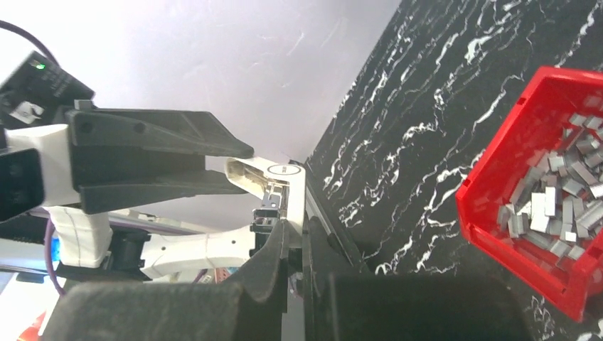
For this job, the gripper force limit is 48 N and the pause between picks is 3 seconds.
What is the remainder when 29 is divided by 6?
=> The remainder when 29 is divided by 6 is 5.
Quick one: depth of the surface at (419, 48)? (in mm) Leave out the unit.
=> 544
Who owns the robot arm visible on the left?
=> The photo cannot show who owns it.
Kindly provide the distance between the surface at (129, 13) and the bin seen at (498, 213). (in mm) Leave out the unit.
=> 684
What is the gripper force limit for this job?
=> 48 N.
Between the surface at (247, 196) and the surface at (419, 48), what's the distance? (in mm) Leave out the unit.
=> 557
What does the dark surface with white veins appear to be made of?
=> Marble, or a marble-patterned material.
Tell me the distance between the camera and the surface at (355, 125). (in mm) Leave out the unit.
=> 642
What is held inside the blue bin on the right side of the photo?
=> The bin is red; it holds small grey blocks.
